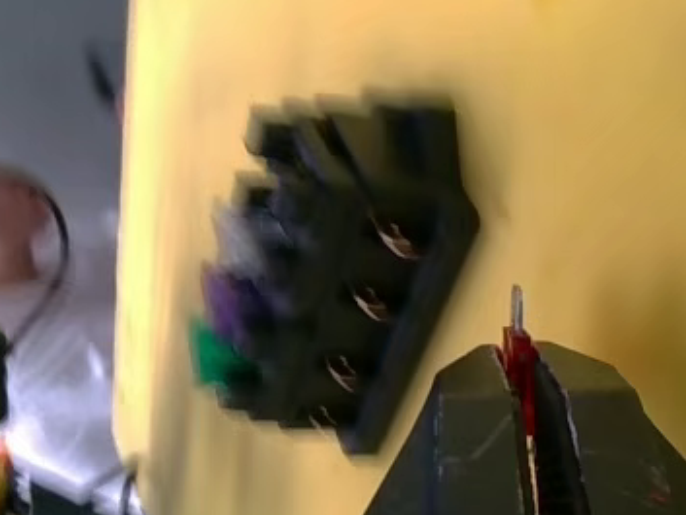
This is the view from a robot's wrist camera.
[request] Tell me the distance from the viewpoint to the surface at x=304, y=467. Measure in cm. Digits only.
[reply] 22.2
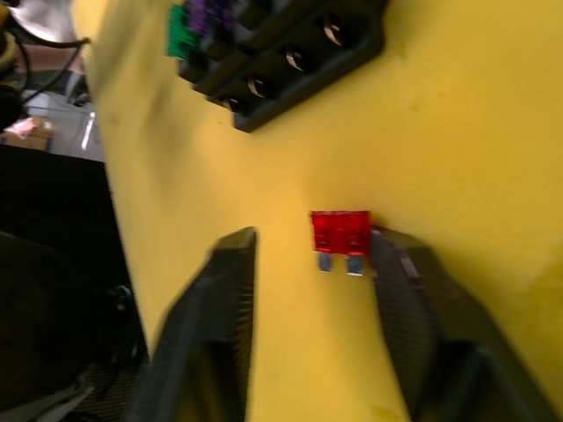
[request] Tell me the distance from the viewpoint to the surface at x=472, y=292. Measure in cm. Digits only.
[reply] 8.0
